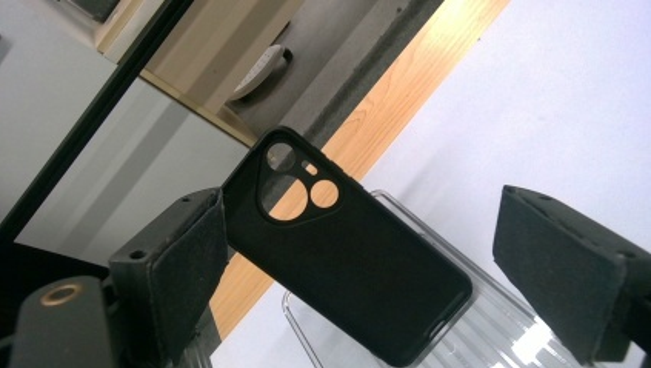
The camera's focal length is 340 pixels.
Q1. Which is closer to where the photo was taken from, the black phone case at (345, 270) or the surface at (16, 301)?
A1. black phone case at (345, 270)

Q2. The surface at (105, 345) or the surface at (320, 63), which one's closer?
A2. surface at (105, 345)

Q3. what depth is the surface at (285, 324) at
I need it in inches. Number only.
A3. 12

Q4. The surface at (65, 247) closer than the surface at (524, 42)?
A4. nope

